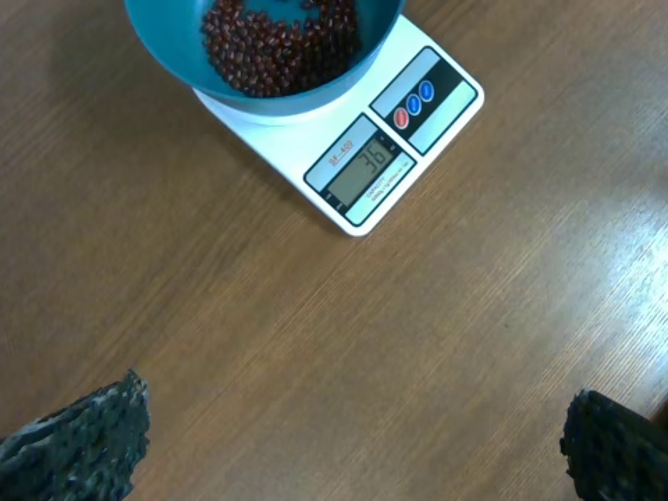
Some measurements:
1. Compute the x-y correction (tool frame, no approach) needed to point the gripper at the blue bowl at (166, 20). [millimeters] A rough figure will do. Just the number. Count right and up as positive.
-127, 79
